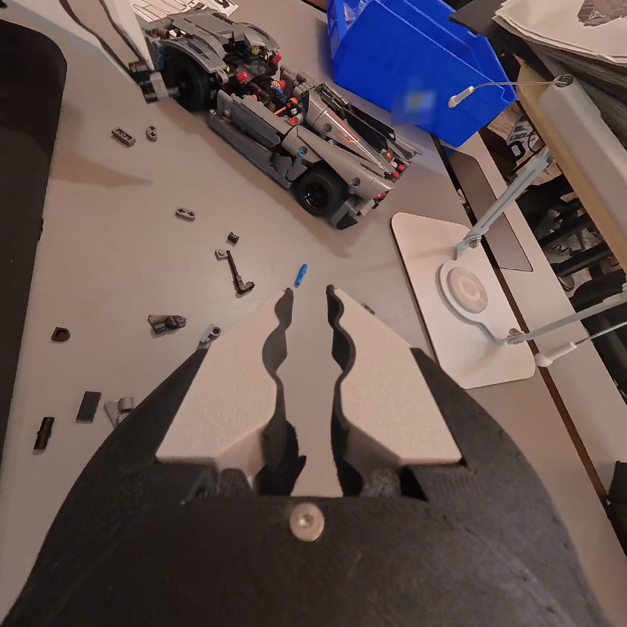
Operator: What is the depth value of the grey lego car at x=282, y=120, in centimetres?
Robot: Around 27.4 centimetres.
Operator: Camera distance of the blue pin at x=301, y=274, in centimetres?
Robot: Around 26.9 centimetres.
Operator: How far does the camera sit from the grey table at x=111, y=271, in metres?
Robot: Around 0.205 metres.
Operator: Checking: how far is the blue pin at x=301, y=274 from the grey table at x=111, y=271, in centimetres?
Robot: Around 14.5 centimetres.
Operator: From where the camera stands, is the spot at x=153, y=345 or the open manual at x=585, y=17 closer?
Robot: The spot at x=153, y=345.
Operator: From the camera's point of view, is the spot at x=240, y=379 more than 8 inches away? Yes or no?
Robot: No.
